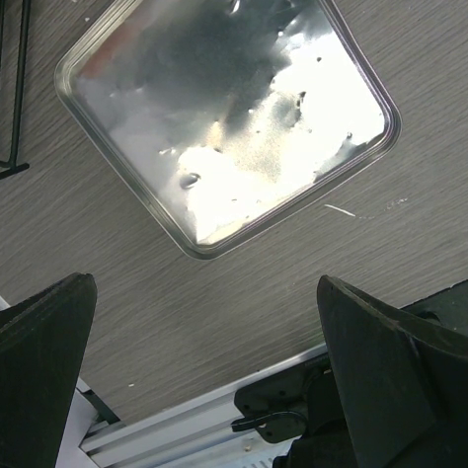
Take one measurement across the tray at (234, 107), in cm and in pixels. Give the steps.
Physical size: about 18.8 cm
Opposite edges: (115, 167), (338, 15)
Size in the image = sqrt((338 - 115)^2 + (167 - 15)^2) = 270 px
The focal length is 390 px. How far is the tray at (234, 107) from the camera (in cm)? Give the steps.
Distance from the camera = focal length * physical size / size in the image = 390 * 18.8 / 270 = 27.2 cm
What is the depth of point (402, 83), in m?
0.250
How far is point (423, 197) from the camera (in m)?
0.276
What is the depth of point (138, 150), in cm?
29.8
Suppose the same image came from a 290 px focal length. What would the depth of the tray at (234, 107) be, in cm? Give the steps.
Distance from the camera = focal length * physical size / size in the image = 290 * 18.8 / 270 = 20.2 cm
